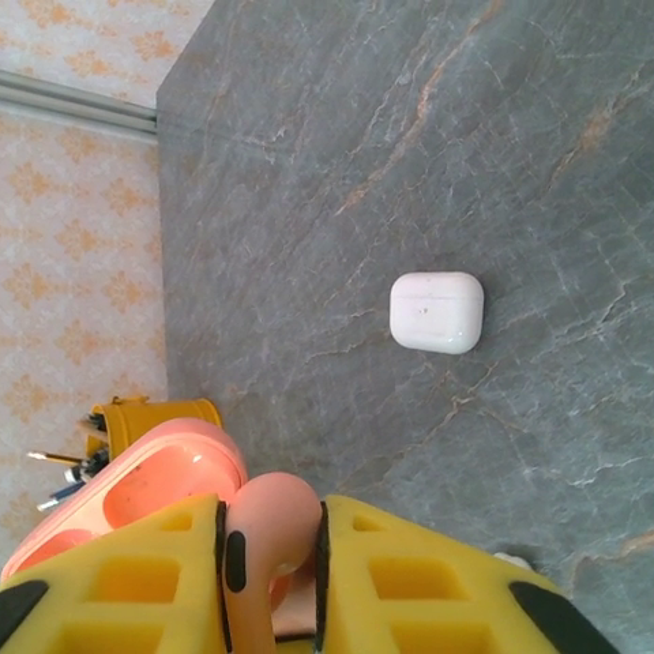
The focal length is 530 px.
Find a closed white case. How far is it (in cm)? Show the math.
Pixel: (435, 311)
Edges: (437, 273), (437, 352)
Span in pixels = 352 - 273 = 79 px
Actual span ~ 4.4 cm
Depth = focal length * actual span / span in pixels = 530 * 4.4 / 79 = 29.5 cm
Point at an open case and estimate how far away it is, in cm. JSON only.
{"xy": [156, 480], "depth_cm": 9.8}
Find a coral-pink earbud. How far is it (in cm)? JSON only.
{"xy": [279, 515], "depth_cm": 8.1}
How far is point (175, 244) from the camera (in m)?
0.666
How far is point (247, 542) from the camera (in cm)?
7.7
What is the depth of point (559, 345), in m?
0.252
